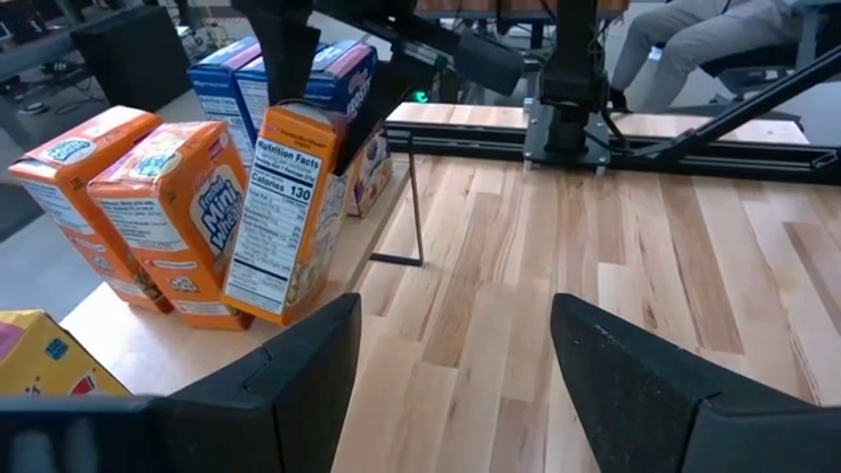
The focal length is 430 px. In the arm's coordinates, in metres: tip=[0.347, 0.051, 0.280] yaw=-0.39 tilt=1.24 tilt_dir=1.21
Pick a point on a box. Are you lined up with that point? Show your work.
Box: at (291, 209)
Where the gripper would land, going straight down: below the picture
Offset right in the picture ≈ -0.088 m
Offset up in the picture ≈ 0.119 m
Picture right, in the arm's axes = (cos(yaw), sin(yaw)) = (cos(-0.39), sin(-0.39)) = (0.925, -0.380)
Picture up, in the arm's axes = (-sin(yaw), cos(yaw)) = (0.380, 0.925)
Move = offset right * picture right + offset up * picture up = -0.088 * (0.925, -0.380) + 0.119 * (0.380, 0.925) = (-0.036, 0.144) m
New position = tip + move = (0.347, 0.051) + (-0.036, 0.144) = (0.311, 0.195) m
Length of the move = sqrt((-0.036)^2 + 0.144^2) = 0.148 m
Lined up (within 0.02 m)? 0.148 >= 0.02, so no
